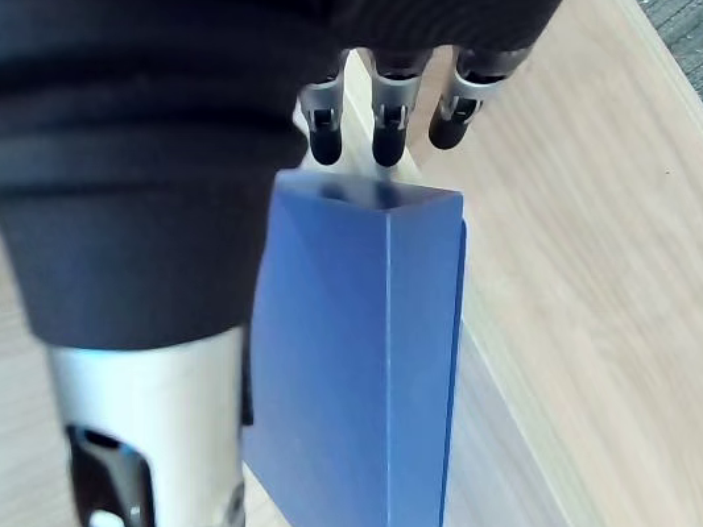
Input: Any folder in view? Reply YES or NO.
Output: YES.
